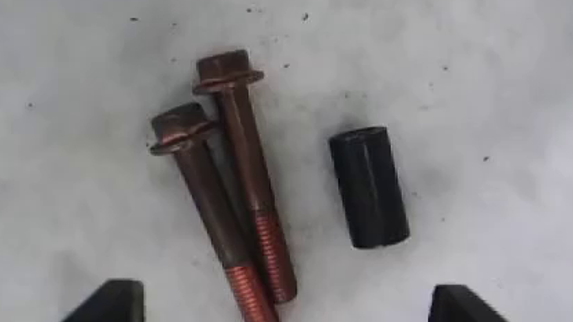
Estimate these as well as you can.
* **breadth of the loose sleeve near (369, 188):** 1.7 centimetres
* **the loose sleeve near (369, 188) camera distance:** 19.9 centimetres
* **the loose sleeve near (369, 188) size along longest axis:** 3.5 centimetres
* **Euclidean distance the worktop near (528, 13) to the loose sleeve near (369, 188):** 8.4 centimetres
